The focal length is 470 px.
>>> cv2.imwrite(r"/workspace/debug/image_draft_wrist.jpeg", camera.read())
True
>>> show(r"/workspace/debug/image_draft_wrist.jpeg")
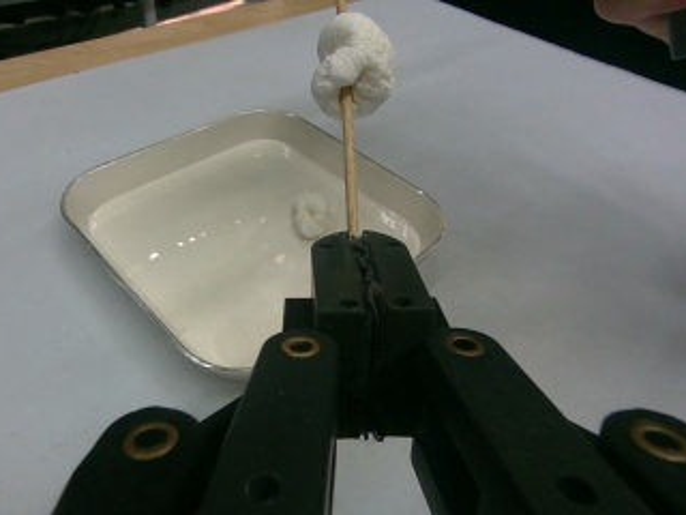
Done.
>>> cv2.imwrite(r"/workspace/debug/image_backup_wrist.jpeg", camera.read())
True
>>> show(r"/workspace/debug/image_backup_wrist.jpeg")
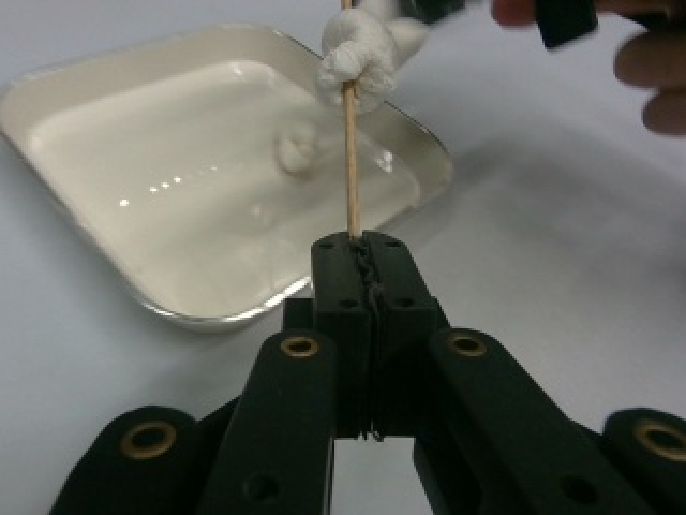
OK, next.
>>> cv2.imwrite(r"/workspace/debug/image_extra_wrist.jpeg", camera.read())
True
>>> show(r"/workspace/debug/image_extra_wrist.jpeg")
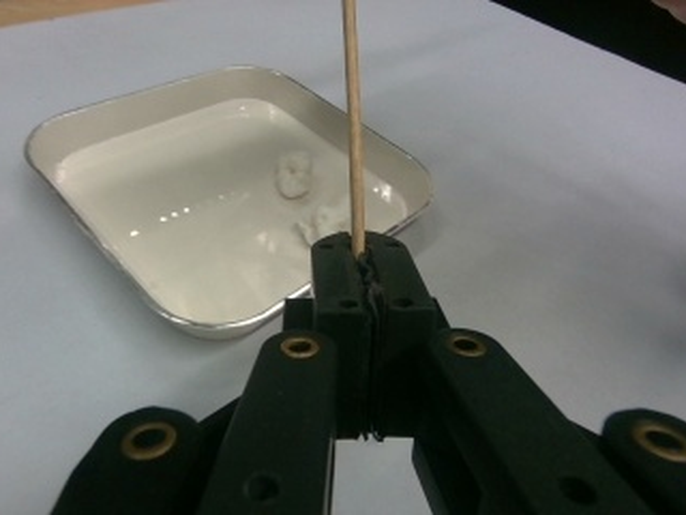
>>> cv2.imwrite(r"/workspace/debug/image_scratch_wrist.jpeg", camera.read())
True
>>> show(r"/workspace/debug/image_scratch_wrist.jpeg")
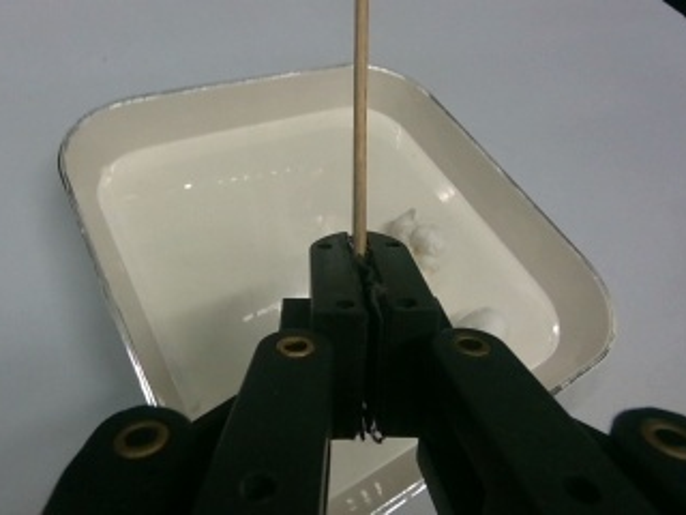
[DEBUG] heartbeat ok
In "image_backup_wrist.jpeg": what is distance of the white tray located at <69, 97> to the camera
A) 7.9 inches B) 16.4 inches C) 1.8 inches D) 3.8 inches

A) 7.9 inches

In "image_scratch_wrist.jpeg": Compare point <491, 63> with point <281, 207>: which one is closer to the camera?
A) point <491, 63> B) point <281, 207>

B) point <281, 207>

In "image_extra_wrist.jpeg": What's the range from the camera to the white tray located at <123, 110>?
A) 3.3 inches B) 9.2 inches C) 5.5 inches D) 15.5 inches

B) 9.2 inches

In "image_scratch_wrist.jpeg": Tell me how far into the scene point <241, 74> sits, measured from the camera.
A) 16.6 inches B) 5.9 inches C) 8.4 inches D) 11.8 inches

C) 8.4 inches

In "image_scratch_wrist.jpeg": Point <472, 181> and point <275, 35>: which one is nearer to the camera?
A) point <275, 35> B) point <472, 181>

B) point <472, 181>

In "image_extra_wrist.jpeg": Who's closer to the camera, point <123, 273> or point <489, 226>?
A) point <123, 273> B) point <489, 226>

A) point <123, 273>

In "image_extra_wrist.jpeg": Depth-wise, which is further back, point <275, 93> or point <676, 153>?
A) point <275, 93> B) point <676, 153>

B) point <676, 153>

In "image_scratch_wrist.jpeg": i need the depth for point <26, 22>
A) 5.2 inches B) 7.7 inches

B) 7.7 inches

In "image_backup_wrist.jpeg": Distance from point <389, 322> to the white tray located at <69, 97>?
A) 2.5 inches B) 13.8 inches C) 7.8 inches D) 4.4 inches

C) 7.8 inches

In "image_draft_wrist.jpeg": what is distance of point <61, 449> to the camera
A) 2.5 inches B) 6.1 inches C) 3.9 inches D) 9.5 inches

B) 6.1 inches

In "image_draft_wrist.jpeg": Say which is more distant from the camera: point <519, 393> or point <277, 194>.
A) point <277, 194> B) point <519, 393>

A) point <277, 194>

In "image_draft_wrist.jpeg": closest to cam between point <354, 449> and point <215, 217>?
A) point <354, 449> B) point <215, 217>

A) point <354, 449>

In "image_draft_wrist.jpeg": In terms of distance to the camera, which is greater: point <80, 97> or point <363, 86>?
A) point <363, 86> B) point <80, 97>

B) point <80, 97>

